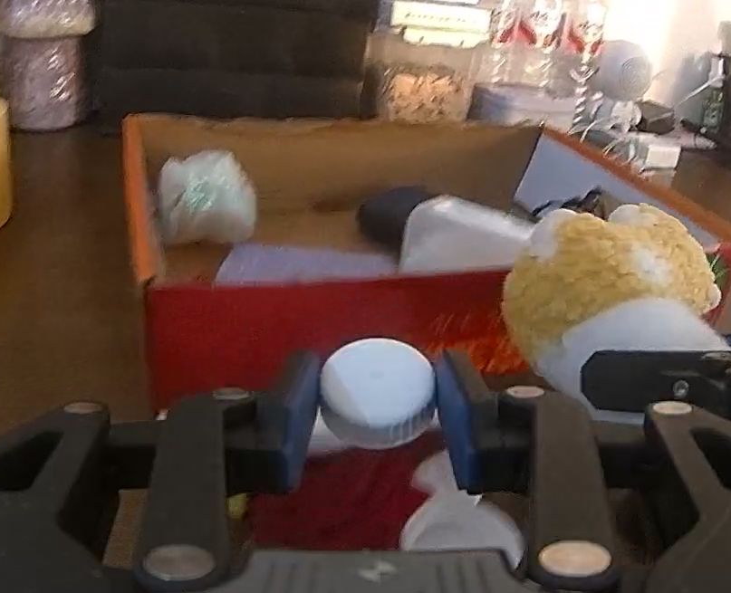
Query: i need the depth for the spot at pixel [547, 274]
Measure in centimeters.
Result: Maybe 22.8 cm.
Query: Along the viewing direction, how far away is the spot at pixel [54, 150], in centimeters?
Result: About 55.3 cm from the camera.
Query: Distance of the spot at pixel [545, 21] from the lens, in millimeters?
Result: Roughly 731 mm from the viewpoint.
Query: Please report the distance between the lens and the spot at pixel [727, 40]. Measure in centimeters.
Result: Somewhere near 86.0 cm.
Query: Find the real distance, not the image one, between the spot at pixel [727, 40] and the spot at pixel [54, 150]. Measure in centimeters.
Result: Around 91.6 cm, point to point.
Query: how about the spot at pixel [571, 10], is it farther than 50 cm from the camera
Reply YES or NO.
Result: YES
